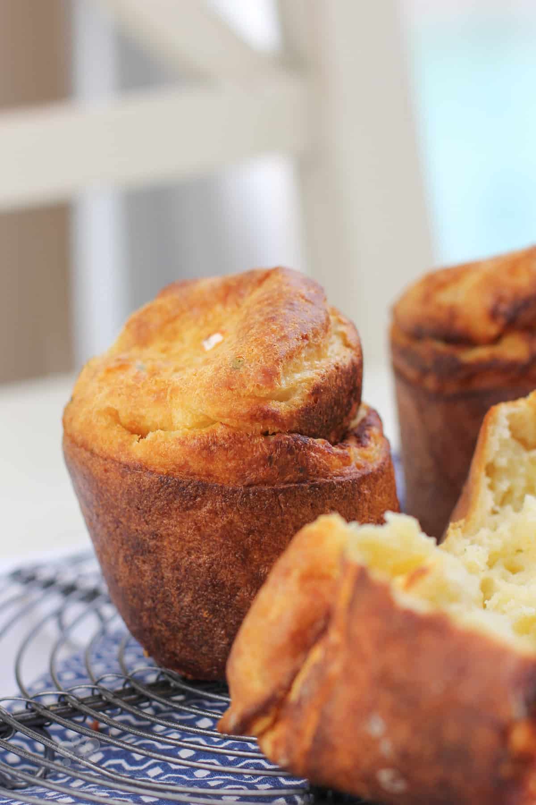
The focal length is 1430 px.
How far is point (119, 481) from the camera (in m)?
0.31
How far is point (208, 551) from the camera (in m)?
0.31
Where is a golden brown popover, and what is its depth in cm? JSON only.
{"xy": [218, 451], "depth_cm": 29.9}
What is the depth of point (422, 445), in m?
0.41
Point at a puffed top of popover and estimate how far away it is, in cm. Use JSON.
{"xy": [223, 379], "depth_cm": 29.9}
